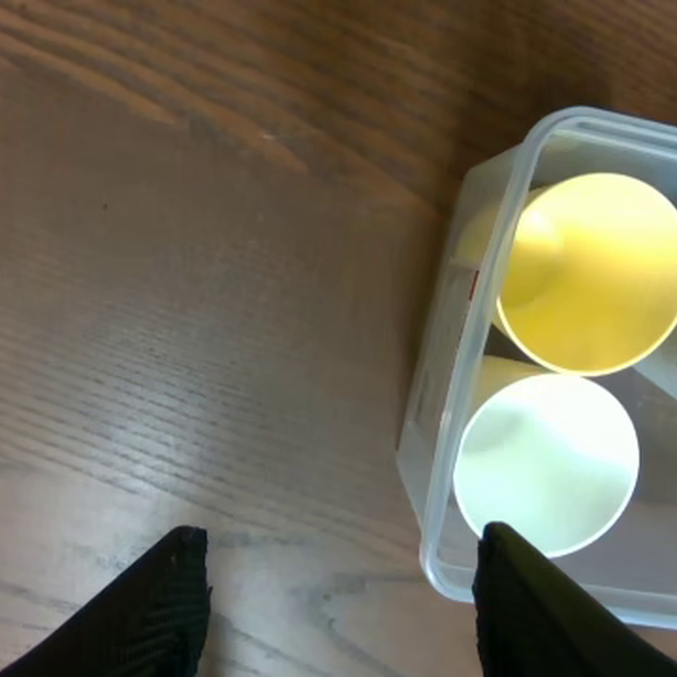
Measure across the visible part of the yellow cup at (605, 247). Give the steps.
True span ≈ 7.4 cm
Endpoints: (573, 373), (624, 178)
Span in the image = √((624 - 573)² + (373 - 178)²) = 202 px
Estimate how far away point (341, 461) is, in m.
0.322
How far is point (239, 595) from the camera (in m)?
0.330
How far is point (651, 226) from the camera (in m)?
0.232
